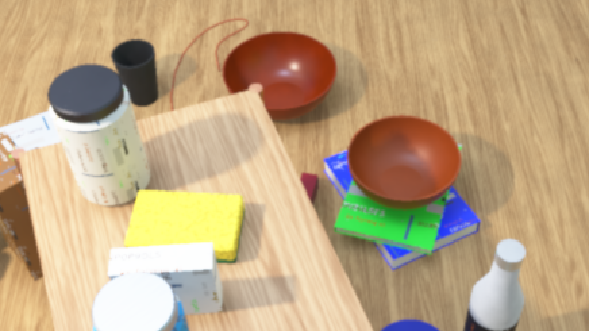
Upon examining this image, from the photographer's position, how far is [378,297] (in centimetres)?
109.4

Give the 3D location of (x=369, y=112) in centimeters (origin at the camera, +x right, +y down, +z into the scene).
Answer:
(12.2, -8.5, 132.5)

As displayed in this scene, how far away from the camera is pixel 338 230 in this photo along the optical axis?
113.7 centimetres

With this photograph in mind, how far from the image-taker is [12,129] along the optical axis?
1.233 metres

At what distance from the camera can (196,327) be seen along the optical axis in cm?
75.8

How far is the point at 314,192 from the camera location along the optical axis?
1192mm

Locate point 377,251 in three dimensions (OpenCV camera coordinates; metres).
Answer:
(0.117, 0.122, 1.144)

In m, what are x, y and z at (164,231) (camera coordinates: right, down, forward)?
(-0.126, 0.065, 0.802)

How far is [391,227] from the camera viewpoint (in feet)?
3.687

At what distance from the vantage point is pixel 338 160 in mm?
1227

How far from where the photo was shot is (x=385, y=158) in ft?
3.927

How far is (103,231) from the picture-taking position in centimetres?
83.7
